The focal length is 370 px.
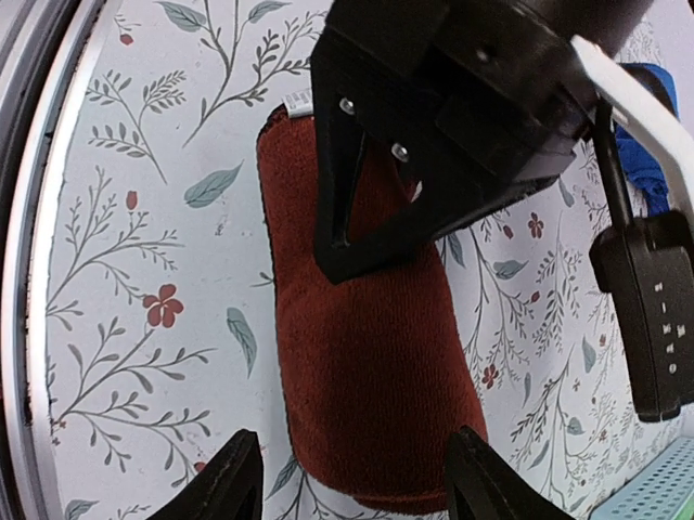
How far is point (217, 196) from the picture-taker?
0.158 meters

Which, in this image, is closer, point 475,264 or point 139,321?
point 139,321

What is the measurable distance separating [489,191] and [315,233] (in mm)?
69

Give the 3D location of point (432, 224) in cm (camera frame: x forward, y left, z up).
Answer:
(9.0, -2.1, 0.8)

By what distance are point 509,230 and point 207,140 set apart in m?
0.182

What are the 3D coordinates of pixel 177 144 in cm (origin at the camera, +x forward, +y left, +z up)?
(15.2, 7.9, 5.2)

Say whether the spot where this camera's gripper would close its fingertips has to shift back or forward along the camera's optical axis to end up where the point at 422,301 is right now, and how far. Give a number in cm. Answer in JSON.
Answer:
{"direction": "forward", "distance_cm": 2.2}

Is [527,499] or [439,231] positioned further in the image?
[439,231]

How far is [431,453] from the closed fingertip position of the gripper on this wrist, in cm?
2.7

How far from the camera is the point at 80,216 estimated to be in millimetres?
134

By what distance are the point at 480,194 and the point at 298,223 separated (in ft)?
0.248

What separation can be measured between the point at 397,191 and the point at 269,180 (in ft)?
0.163

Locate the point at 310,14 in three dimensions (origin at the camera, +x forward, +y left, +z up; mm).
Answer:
(180, 22, 140)

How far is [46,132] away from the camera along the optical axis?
127mm

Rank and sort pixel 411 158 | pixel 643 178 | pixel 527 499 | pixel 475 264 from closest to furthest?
1. pixel 527 499
2. pixel 411 158
3. pixel 475 264
4. pixel 643 178

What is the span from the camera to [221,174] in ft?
0.521

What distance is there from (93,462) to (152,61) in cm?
19.5

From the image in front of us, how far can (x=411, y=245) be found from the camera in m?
0.102

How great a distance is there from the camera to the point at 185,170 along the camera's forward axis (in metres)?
0.153

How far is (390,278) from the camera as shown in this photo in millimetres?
117

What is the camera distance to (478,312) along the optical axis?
20.5 cm

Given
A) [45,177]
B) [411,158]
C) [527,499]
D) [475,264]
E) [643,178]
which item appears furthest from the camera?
[643,178]

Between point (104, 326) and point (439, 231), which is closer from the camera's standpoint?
point (439, 231)

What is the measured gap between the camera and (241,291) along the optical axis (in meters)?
0.159

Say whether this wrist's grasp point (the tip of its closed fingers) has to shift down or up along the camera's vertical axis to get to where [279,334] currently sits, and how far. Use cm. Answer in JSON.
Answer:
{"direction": "up", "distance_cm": 2.2}

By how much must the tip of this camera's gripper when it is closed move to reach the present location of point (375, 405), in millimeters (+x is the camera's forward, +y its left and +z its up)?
(17, -7, 6)

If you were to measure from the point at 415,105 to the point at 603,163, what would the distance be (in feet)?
0.165
